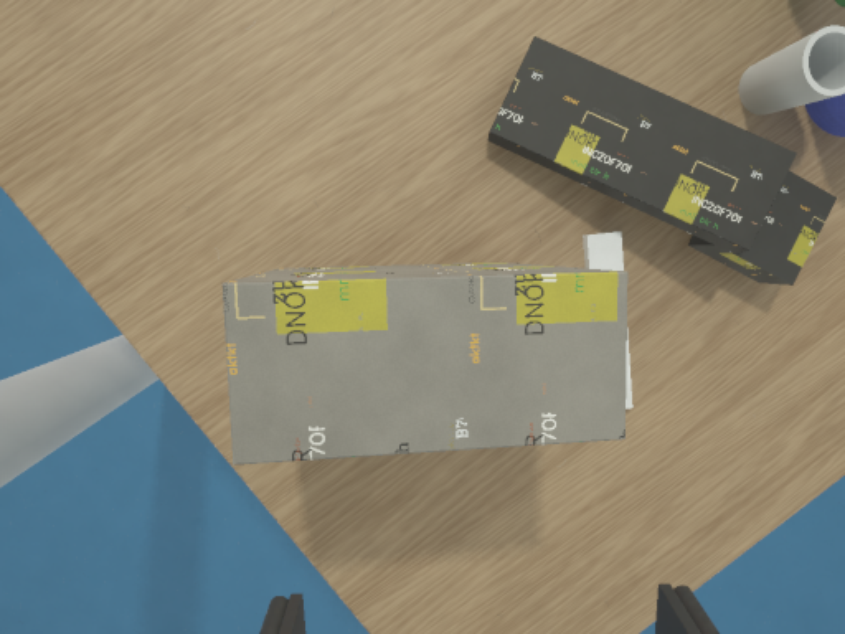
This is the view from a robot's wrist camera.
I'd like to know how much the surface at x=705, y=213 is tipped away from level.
12°.
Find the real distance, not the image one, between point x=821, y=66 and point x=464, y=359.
365 mm.
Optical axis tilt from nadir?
10°.
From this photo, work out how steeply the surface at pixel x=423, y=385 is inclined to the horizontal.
0°.
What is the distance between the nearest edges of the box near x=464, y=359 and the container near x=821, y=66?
215 mm.
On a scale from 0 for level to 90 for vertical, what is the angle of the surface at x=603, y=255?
0°.
